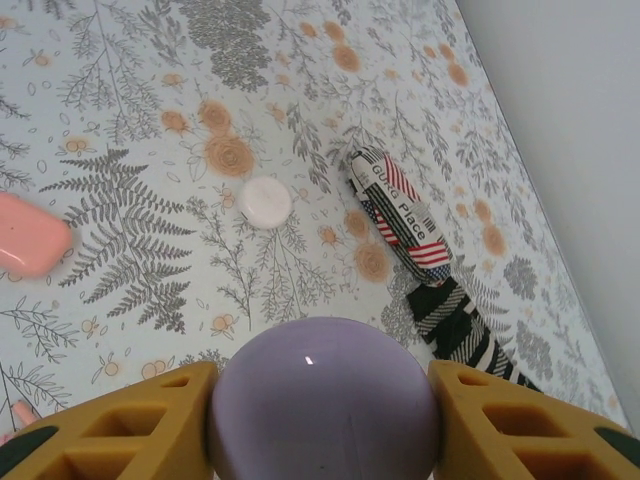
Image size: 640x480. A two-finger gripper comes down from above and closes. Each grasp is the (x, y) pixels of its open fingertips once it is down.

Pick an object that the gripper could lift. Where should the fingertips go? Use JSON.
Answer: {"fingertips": [[232, 182], [291, 230]]}

